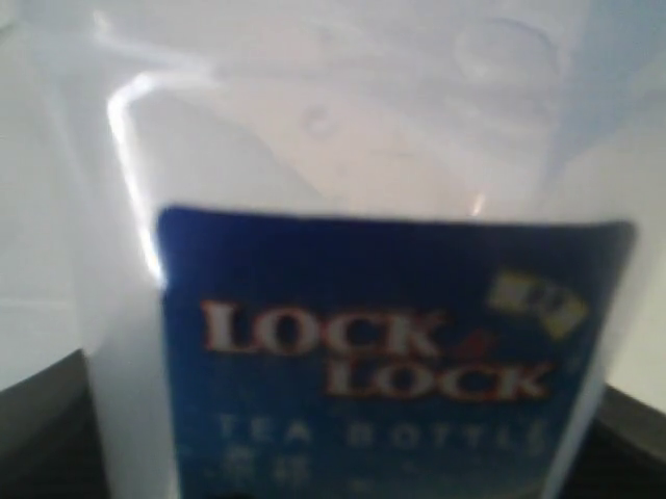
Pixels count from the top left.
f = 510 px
Q: Give me the depth of the surface at (663, 153). Measure in mm. Tell me briefly.
A: Maybe 286 mm.
